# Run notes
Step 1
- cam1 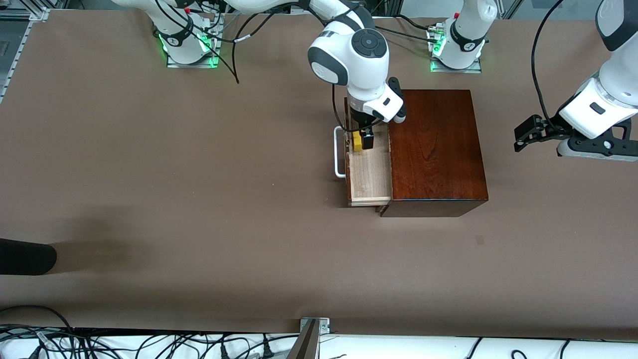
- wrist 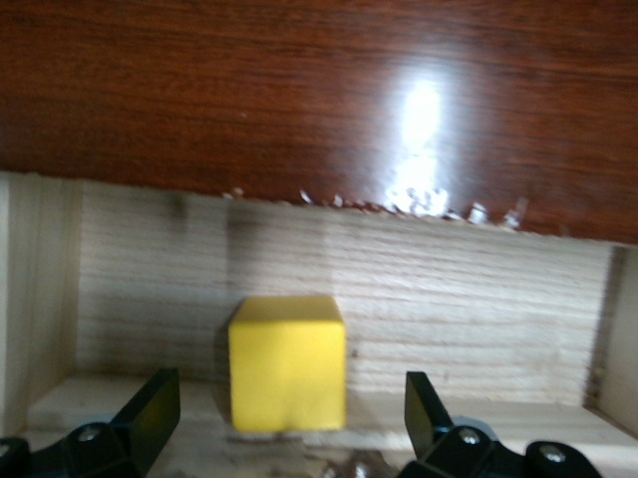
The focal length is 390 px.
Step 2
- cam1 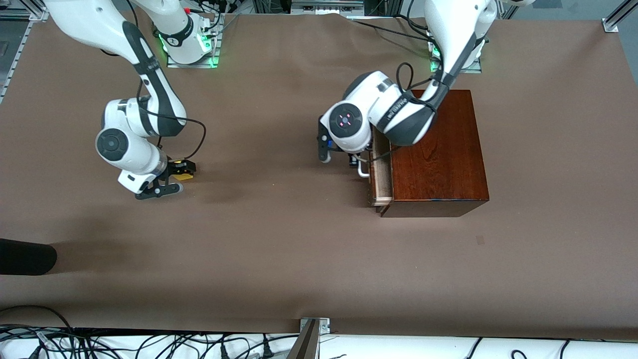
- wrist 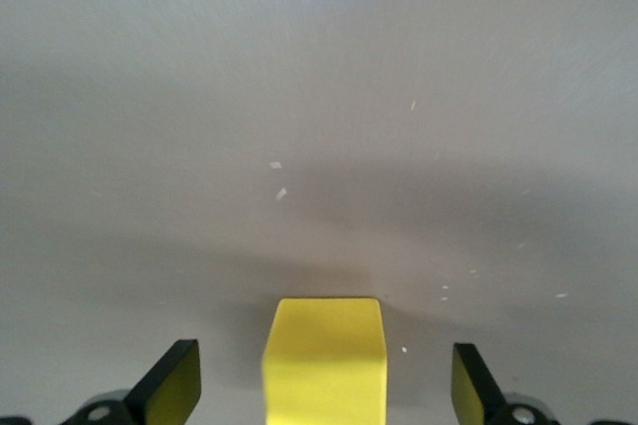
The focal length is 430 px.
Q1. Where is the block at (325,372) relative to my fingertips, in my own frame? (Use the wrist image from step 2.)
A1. Left 0.002 m / down 0.006 m / back 0.003 m

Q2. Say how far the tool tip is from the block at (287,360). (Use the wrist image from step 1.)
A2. 0.009 m

